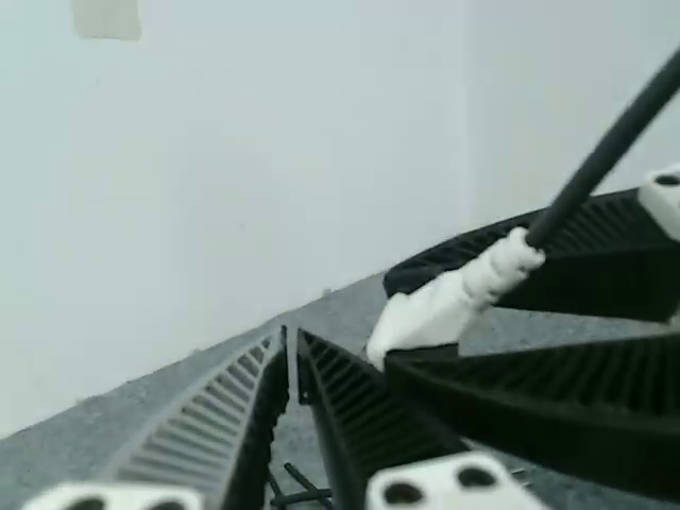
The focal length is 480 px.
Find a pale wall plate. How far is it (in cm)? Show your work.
Position in the image: (107, 17)
Edge pixels: (72, 20), (140, 20)
Size in the image = 140 − 72 = 68 px
True size ≈ 5.8 cm
Distance from the camera = focal length × true size ÷ size in the image = 480 × 5.8 ÷ 68 = 40.9 cm
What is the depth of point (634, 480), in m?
0.07
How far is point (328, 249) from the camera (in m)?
0.65
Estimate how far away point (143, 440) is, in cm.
8.1
